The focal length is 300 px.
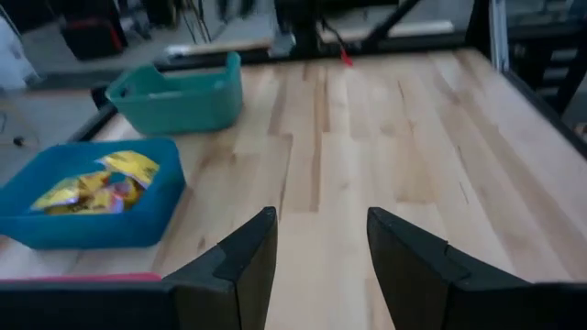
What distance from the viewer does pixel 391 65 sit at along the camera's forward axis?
0.602 m

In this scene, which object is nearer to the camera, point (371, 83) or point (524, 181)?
point (524, 181)

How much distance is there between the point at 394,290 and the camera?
0.272 feet

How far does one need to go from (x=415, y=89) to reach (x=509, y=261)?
335 mm

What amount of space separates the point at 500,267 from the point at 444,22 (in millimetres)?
649

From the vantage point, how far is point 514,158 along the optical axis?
0.368 metres

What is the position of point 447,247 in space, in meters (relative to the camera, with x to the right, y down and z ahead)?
(0.038, 0.020, 0.074)

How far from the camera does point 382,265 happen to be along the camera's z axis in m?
0.091

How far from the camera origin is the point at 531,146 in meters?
0.379

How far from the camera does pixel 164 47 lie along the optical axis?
3.519 metres

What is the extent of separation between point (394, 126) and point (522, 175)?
17.1 cm

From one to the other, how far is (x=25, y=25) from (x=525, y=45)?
5.286 m

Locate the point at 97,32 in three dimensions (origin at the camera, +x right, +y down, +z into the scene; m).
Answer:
(-2.238, -1.526, 3.313)

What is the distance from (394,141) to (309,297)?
0.250 m

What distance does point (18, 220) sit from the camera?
0.958 ft

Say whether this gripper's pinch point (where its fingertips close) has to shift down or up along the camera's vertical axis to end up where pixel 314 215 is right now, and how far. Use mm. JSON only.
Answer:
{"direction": "down", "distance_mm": 36}

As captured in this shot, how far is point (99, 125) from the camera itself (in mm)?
536

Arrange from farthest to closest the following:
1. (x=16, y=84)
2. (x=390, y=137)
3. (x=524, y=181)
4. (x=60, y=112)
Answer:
1. (x=16, y=84)
2. (x=60, y=112)
3. (x=390, y=137)
4. (x=524, y=181)

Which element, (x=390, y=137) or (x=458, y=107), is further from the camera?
(x=458, y=107)

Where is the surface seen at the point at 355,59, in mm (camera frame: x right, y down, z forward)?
(129, -237, 645)

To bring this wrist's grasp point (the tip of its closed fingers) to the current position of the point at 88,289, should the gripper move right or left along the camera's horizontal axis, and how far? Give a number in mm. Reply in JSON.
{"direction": "left", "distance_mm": 35}

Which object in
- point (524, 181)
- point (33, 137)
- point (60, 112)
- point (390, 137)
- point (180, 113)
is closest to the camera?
point (524, 181)

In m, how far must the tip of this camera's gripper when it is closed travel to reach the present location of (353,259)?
0.201

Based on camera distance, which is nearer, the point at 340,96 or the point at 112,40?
the point at 340,96

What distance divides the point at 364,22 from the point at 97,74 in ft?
10.936

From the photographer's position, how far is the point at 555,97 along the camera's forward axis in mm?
649

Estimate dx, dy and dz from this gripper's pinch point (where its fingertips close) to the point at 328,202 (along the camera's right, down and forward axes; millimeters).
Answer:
(28, 21, 240)
